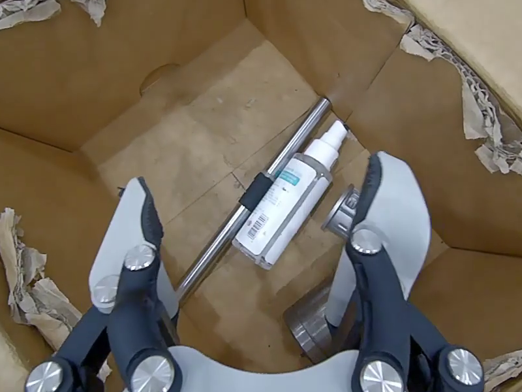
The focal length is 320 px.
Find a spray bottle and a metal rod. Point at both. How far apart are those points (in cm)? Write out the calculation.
Spray bottle: pixel (297, 189), depth: about 25.1 cm
Metal rod: pixel (233, 223), depth: about 27.4 cm
Offset in the image plane: about 6.2 cm
Depth offset = 27.4 - 25.1 = 2.3 cm
Straight-line distance = sqrt(offset in the image plane^2 + depth offset^2) = sqrt(6.2^2 + 2.3^2) = 6.6 cm
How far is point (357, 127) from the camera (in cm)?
27.6
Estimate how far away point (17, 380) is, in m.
0.123
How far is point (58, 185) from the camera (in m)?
0.237
